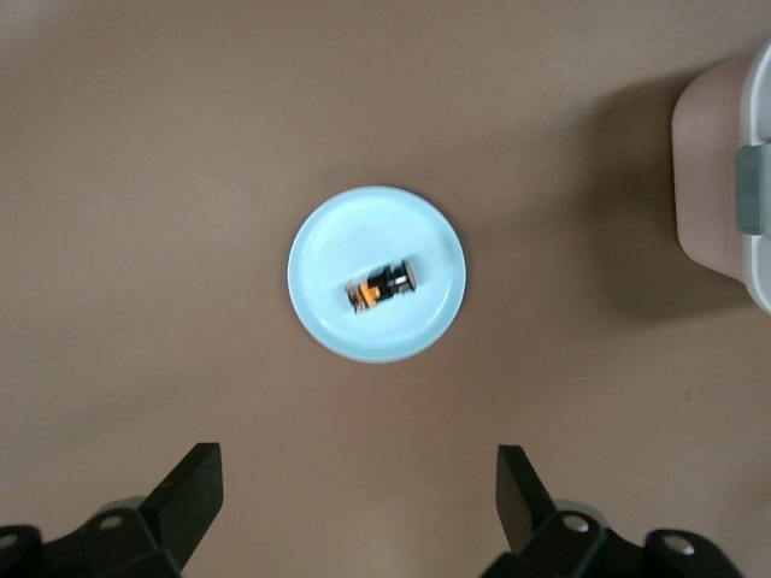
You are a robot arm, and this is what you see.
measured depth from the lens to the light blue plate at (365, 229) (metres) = 0.49
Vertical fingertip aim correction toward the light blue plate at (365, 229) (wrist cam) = up
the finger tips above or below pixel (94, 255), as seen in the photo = below
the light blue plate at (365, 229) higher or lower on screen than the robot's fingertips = higher
